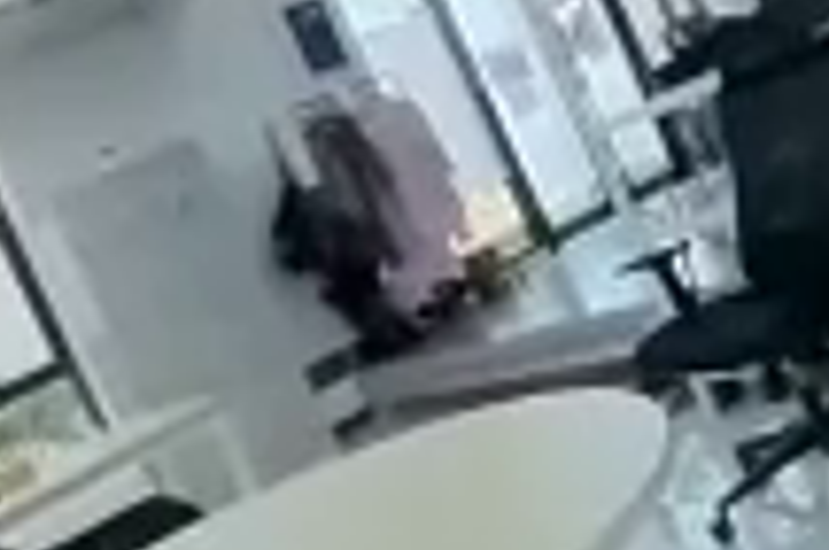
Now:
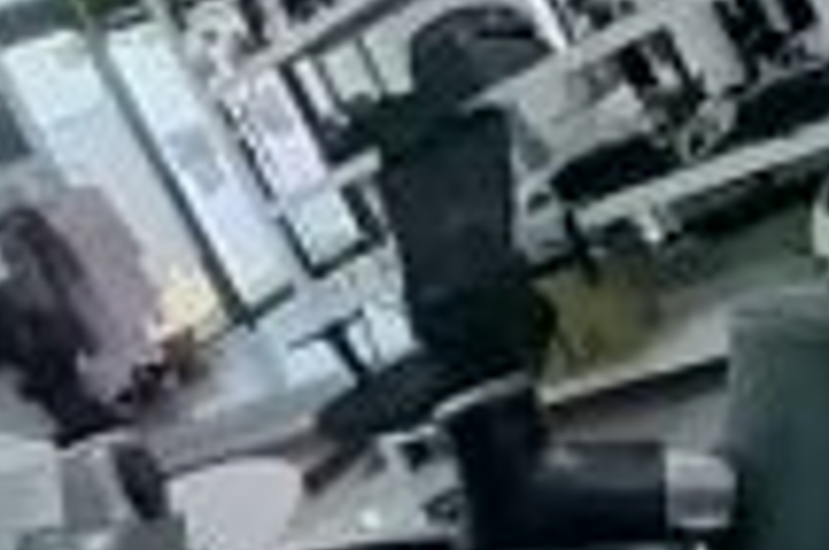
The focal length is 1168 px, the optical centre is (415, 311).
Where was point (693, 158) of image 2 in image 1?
out of view
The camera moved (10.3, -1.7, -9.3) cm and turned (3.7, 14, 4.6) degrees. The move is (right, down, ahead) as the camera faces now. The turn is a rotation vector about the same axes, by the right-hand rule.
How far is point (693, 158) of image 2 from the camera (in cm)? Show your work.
In image 1: out of view, so can't triangulate
Estimated depth ≈ 292.3 cm
